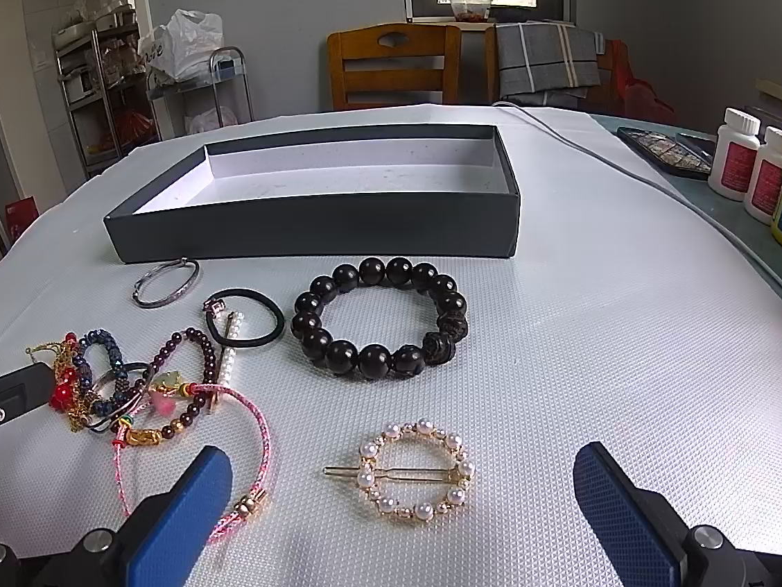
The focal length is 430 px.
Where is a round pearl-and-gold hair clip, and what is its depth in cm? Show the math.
Location: (463, 471)
Edge pixels: (370, 501), (462, 440)
Size in the image = √((462 - 370)² + (501 - 440)²) = 110 px
Physical size ≈ 3.8 cm
Distance = focal length · physical size / size in the image = 430 · 3.8 / 110 = 14.9 cm
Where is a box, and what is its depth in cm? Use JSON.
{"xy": [293, 177], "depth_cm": 37.3}
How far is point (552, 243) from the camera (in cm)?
25.8
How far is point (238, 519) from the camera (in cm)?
13.0
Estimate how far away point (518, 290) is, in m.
0.222
